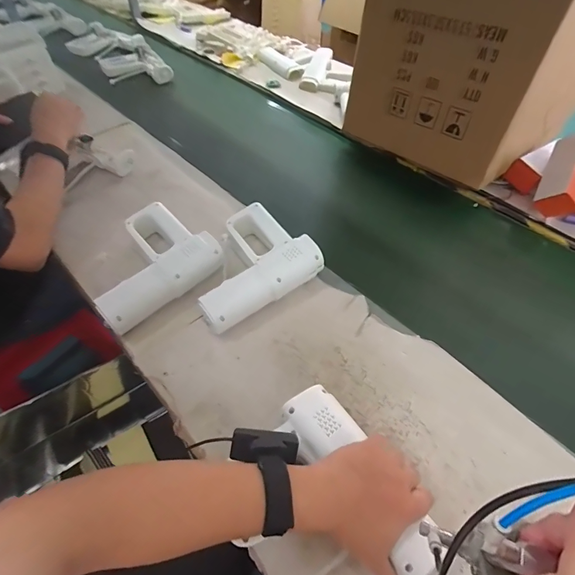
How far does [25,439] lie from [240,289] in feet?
2.451

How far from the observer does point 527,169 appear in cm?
77.7

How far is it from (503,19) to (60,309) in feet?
3.480

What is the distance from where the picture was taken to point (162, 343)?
540 millimetres

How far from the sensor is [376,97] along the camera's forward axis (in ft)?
2.613

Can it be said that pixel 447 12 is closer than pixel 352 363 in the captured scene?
No

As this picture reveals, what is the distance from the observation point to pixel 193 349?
526 millimetres

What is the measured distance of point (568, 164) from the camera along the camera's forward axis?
0.706 meters

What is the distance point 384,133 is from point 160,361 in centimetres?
69.4

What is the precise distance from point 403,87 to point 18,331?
3.357ft

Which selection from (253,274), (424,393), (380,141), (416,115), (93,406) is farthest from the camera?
(93,406)

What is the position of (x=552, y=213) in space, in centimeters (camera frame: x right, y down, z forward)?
(55.9, -15.6, 74.3)

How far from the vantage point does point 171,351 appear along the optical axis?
20.88 inches

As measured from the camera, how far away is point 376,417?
475 millimetres

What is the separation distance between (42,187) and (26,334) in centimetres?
40.3

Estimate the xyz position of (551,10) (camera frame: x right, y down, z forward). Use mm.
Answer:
(405, -425, 540)

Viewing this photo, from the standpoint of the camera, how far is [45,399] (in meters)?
0.829

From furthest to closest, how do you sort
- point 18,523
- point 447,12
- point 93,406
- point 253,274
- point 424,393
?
1. point 93,406
2. point 447,12
3. point 253,274
4. point 424,393
5. point 18,523

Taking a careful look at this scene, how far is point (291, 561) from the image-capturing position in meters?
0.379

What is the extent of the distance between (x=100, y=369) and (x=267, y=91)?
996mm

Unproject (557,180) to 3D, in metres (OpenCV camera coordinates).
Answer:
(0.544, -0.216, 0.710)

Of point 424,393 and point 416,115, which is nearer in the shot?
point 424,393

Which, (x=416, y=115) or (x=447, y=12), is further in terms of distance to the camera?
(x=416, y=115)
